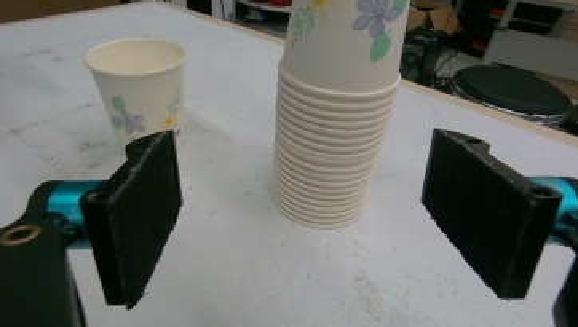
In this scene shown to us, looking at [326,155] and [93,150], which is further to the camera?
[93,150]

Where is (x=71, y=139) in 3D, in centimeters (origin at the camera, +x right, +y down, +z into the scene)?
(-19.1, -2.1, 29.5)

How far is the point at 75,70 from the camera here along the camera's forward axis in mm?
406

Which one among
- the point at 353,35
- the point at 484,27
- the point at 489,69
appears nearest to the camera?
the point at 353,35

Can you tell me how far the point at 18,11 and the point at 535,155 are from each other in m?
2.035

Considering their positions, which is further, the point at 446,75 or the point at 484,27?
the point at 484,27

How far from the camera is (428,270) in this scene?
0.220 m

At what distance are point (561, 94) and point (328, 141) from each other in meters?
1.145

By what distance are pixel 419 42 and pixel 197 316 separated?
1734 mm

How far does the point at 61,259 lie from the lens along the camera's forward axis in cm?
5.8

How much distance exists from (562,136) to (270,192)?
32.3cm

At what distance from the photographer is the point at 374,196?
27.1 cm

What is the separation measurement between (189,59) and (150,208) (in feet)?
1.364

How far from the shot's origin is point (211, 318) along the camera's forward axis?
0.181 m

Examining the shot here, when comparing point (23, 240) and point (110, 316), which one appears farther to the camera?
point (110, 316)

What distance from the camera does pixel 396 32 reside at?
0.175 m

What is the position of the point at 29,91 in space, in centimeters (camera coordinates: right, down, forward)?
(-27.7, -7.7, 35.7)

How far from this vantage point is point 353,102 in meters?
0.186

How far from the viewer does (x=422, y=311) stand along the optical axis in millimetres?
197

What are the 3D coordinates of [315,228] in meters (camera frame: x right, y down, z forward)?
(0.018, 0.045, 0.239)

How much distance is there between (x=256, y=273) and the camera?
0.206 metres

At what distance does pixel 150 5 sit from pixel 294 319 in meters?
0.670

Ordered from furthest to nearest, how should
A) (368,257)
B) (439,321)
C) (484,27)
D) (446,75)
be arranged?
(484,27) > (446,75) > (368,257) > (439,321)
